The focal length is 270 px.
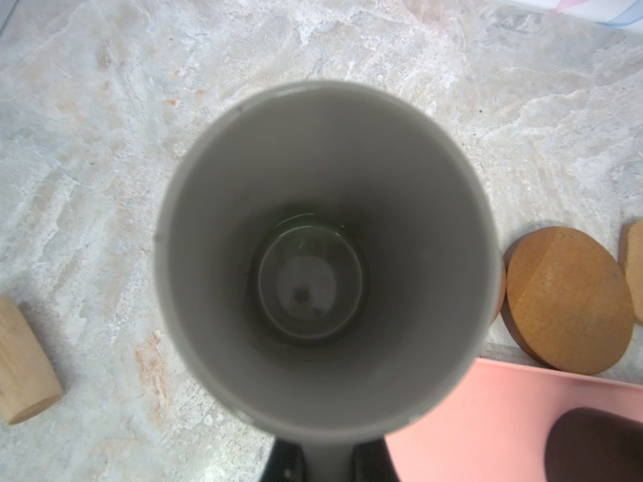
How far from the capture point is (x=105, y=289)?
195 mm

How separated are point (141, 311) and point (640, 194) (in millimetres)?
444

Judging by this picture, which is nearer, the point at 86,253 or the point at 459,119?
the point at 86,253

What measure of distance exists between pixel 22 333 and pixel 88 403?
0.189 feet

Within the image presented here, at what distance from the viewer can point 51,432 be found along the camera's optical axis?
0.17 m

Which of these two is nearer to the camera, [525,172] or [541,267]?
[541,267]

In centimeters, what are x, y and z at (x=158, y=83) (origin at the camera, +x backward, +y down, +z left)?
(-23.7, -12.7, 14.1)

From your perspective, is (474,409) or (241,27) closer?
(474,409)

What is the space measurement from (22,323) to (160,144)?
0.15 metres

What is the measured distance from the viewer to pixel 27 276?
19.2cm

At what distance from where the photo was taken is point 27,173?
0.21 metres

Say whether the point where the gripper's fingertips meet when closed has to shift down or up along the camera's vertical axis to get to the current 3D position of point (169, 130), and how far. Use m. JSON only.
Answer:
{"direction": "up", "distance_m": 0.139}

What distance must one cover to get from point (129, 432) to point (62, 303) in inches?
3.79

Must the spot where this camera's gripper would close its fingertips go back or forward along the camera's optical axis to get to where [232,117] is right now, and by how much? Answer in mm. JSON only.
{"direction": "back", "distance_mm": 30}

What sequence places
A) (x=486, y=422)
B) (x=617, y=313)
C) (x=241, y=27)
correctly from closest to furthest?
(x=486, y=422)
(x=617, y=313)
(x=241, y=27)

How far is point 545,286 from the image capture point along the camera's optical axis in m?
0.21

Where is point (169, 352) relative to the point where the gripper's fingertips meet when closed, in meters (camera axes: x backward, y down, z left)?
(-0.096, 0.020, 0.107)

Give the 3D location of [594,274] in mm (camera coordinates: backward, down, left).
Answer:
(-220, 25, -223)

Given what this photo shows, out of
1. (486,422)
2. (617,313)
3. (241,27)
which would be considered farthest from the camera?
(241,27)

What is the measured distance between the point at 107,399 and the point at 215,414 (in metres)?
0.07

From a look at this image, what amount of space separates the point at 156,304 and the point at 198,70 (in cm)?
19.1

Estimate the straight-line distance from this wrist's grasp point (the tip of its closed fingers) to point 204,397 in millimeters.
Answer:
131

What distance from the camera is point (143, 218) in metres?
0.21

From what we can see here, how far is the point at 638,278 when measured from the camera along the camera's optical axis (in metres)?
0.23

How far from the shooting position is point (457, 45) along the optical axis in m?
0.28

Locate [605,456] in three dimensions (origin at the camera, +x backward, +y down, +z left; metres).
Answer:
(-0.160, 0.121, -0.172)

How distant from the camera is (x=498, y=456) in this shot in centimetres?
18.9
